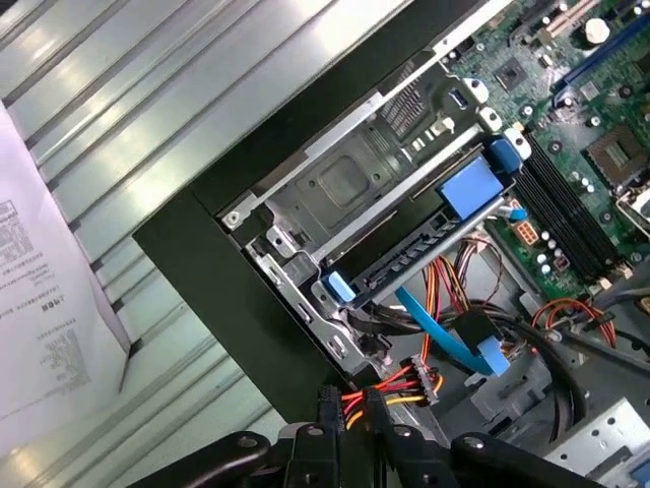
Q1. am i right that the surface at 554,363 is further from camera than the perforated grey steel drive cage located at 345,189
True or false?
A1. False.

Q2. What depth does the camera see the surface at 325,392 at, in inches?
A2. Roughly 5.6 inches from the viewpoint.

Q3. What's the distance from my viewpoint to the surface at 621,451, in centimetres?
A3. Estimated at 20.2 centimetres.

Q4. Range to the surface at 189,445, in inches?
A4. 14.3 inches from the camera.

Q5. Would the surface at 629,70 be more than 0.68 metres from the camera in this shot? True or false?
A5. False.

